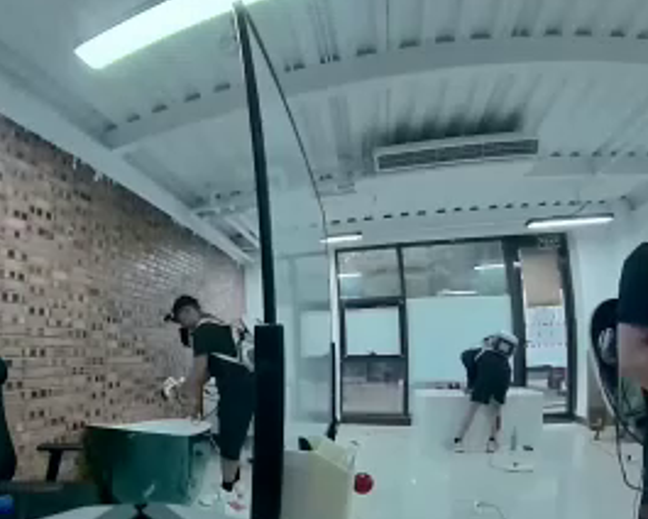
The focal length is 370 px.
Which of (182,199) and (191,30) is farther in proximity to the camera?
(182,199)

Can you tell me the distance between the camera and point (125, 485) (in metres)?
1.49

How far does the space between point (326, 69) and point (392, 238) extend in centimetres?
281.9

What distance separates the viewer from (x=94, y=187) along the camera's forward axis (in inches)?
80.25

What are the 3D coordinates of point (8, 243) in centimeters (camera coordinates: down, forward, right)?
(-14.2, 129.8, -141.8)

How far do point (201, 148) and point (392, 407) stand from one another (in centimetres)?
356.8

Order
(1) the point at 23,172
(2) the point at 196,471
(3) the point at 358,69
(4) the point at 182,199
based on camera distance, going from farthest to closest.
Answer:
(4) the point at 182,199, (3) the point at 358,69, (2) the point at 196,471, (1) the point at 23,172

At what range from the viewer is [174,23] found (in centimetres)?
127.9

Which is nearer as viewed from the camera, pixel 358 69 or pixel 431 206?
pixel 358 69

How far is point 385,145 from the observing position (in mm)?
3274

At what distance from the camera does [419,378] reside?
14.571ft

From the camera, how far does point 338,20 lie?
6.381ft

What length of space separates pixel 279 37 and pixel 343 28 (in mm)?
339

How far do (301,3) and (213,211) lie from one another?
7.237 feet

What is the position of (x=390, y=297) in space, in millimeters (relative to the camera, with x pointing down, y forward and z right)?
(440, 4735, 799)

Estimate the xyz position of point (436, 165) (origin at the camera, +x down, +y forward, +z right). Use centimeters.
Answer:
(-70.5, 302.2, 86.3)

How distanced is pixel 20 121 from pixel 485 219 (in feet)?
15.48

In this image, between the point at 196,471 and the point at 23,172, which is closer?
the point at 23,172

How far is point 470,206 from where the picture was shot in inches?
183.73

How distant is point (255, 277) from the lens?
4924 mm

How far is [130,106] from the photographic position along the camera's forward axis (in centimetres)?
220.5

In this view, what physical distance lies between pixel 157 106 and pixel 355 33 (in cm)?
129.9

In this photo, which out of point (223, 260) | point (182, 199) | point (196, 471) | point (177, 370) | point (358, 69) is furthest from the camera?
point (223, 260)
